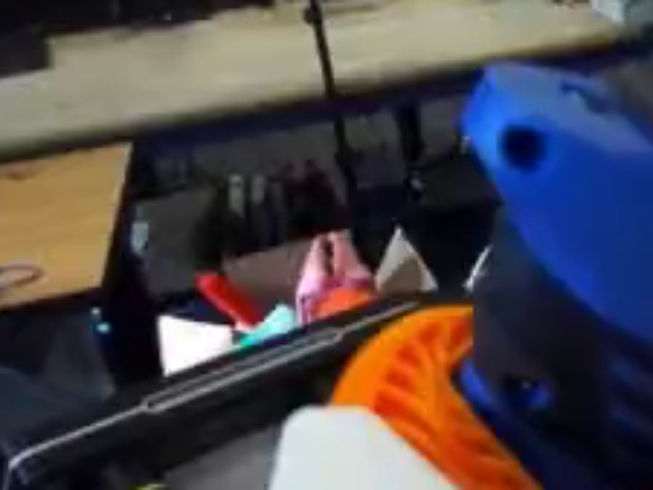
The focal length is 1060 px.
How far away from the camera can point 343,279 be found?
1.049 meters

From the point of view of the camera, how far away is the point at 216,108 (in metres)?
2.108

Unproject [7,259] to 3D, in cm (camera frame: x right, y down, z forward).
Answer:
(-41.8, 2.0, 157.7)

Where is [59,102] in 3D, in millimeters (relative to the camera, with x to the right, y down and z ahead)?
(-511, -282, 2286)

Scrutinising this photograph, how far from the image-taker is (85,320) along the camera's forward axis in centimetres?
151.8

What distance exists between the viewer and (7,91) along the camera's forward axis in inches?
96.45

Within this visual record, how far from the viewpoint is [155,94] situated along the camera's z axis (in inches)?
88.73

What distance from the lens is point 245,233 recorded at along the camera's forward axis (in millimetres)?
2765

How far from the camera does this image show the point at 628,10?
6.789 ft

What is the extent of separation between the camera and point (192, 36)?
8.783ft

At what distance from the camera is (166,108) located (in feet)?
6.970

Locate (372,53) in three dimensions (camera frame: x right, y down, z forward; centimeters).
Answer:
(9.8, -39.7, 223.9)
